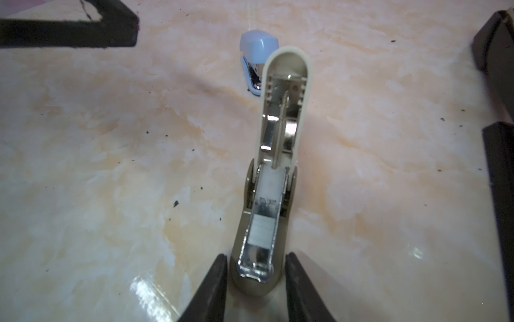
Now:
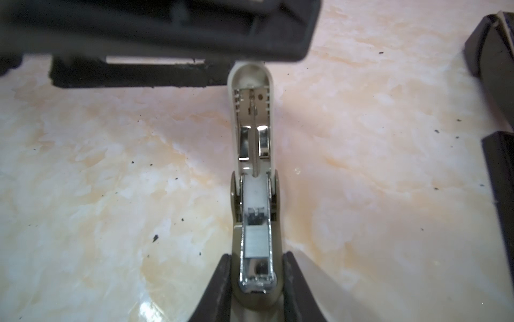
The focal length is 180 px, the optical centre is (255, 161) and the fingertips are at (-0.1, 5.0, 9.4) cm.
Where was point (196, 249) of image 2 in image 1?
[216, 215]
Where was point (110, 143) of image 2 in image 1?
[122, 112]
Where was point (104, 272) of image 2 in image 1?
[127, 232]
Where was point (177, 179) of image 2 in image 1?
[193, 150]
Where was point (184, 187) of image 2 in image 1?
[201, 159]
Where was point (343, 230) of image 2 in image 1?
[354, 202]
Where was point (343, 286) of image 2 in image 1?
[352, 251]
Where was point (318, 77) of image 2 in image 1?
[332, 60]
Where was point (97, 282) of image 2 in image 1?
[121, 241]
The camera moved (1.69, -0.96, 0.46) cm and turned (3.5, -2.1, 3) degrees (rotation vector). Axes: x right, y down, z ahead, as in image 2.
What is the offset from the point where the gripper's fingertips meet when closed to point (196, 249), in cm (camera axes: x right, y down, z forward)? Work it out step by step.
Match in image 1: (216, 215)
Lens distortion: small
With the camera's turn undone = (216, 215) rotated by (-3.5, 2.1, -3) degrees = (225, 229)
Parallax in x = 225 − 196 = 29 px
Pixels from centre = 225 − 255 = -30 px
Depth = (focal length × move right − pixels from centre × move ahead) / parallax = (180 × 1.69 − (-30) × 0.46) / 29 = (304.2 − (-13.8)) / 29 = 318 / 29 = 11.0 cm
Right of the camera ≈ -3.6 cm
Down from the camera ≈ 5.1 cm
Offset = (right, down, depth) − fingertips = (-3.6, 5.1, 11.0) − (-0.1, 5.0, 9.4) = (-3.5, 0.1, 1.6) cm
Would the fingertips close on that exact spot? maybe
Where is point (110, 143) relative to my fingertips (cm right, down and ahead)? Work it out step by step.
Match in image 1: (122, 112)
Lens distortion: small
With the camera's turn undone = (122, 112) rotated by (-3.5, 2.1, -3) degrees = (132, 131)
Parallax in x = 132 − 110 = 22 px
Pixels from centre = 132 − 255 = -123 px
Depth = (focal length × move right − pixels from centre × move ahead) / parallax = (180 × 1.69 − (-123) × 0.46) / 22 = (304.2 − (-56.58)) / 22 = 360.78 / 22 = 16.4 cm
Right of the camera = (x − centre x) × depth / focal length = (110 − 255) × 16.4 / 180 = -13.2 cm
Down from the camera = (y − centre y) × depth / focal length = (143 − 161) × 16.4 / 180 = -1.6 cm
Offset = (right, down, depth) − fingertips = (-13.2, -1.6, 16.4) − (-0.1, 5.0, 9.4) = (-13.1, -6.6, 7.0) cm
Would the fingertips close on that exact spot? no
